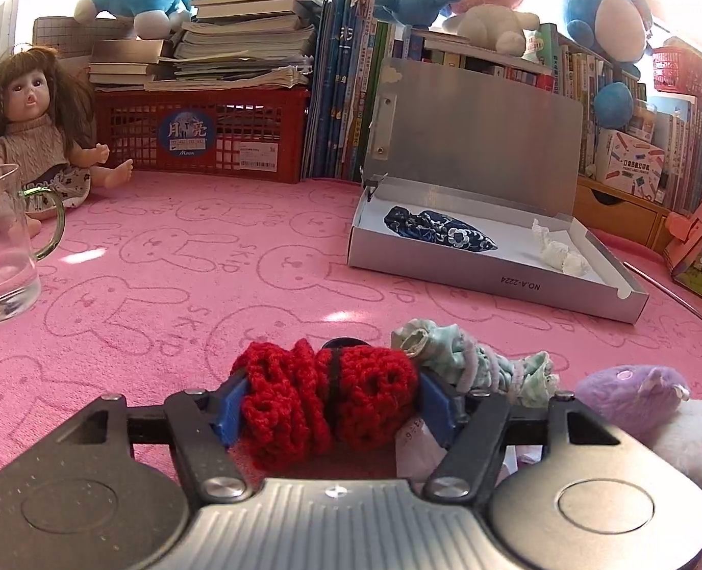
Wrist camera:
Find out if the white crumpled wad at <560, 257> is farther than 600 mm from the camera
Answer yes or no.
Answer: no
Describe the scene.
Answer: A gripper is over a pink surface printed with rabbit outlines, with a red knitted item between its jaws. An open box holding a dark patterned fabric item and a white crumpled piece sits further back. Behind it are books, stuffed toys, a red basket and a doll.
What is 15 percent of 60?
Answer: 15 percent of 60 is 9.
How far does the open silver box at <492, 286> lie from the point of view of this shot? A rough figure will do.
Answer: 306 mm
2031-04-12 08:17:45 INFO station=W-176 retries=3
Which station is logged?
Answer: The logged station is W-176.
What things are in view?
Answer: Gripper, red knitted item, open box, doll, glass mug, books, plush toys, red basket
